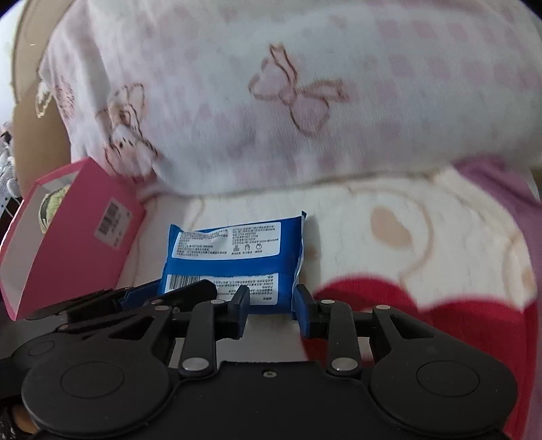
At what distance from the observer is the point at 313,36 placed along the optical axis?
135mm

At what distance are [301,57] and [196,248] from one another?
0.165m

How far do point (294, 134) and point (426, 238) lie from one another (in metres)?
0.126

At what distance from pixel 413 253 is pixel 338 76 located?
0.437 ft

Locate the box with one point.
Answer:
[67,243]

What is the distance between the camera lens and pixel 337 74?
0.142m

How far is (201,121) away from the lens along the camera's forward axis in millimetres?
204

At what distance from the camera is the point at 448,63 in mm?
104

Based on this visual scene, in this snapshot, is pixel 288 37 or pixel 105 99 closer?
pixel 288 37

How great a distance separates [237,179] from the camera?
0.232m

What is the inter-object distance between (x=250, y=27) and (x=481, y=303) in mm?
263

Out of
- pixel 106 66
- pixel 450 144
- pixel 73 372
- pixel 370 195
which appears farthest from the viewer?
pixel 106 66

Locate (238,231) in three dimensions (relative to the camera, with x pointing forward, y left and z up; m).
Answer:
(0.181, 0.022, 0.002)

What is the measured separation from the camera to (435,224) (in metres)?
0.160

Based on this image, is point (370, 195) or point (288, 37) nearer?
point (288, 37)

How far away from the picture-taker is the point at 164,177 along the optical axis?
25.5 centimetres

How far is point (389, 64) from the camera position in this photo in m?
0.124

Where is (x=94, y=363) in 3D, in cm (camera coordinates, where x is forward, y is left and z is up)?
(4.8, 4.7, -3.4)
